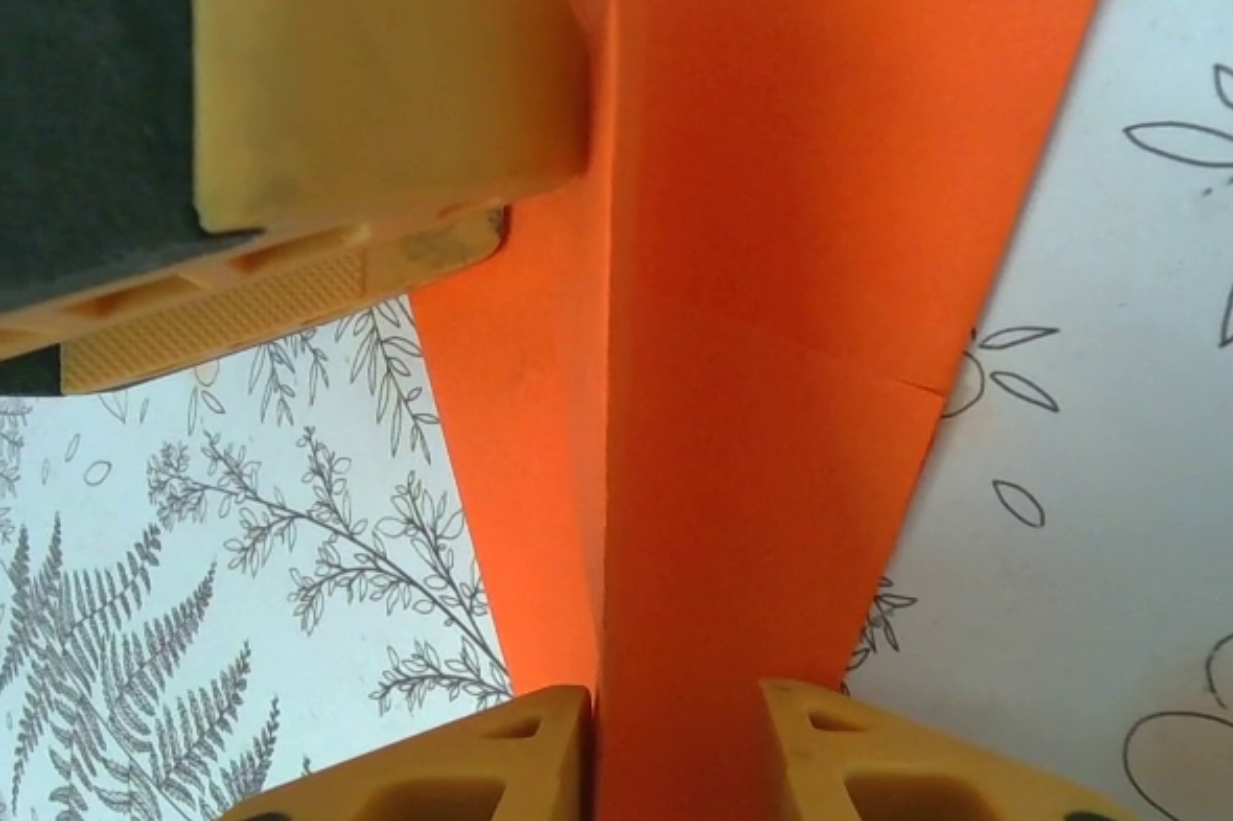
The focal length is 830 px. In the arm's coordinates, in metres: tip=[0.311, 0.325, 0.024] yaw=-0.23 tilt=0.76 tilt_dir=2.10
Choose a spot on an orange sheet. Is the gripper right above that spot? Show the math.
Orange sheet: pixel (692, 379)
Going straight down, the gripper lands at: (673, 724)
Offset right in the picture ~ 0.006 m
Offset up in the picture ~ 0.038 m
Picture right, in the arm's axes = (cos(yaw), sin(yaw)) = (cos(-0.23), sin(-0.23)) = (0.974, -0.228)
Picture up, in the arm's axes = (-sin(yaw), cos(yaw)) = (0.228, 0.974)
Move = offset right * picture right + offset up * picture up = 0.006 * (0.974, -0.228) + 0.038 * (0.228, 0.974) = (0.015, 0.036) m
New position = tip + move = (0.311, 0.325) + (0.015, 0.036) = (0.326, 0.361) m
Distance to move = sqrt(0.015**2 + 0.036**2) = 0.039 m
Lined up (within 0.02 m)? 0.039 >= 0.02, so no
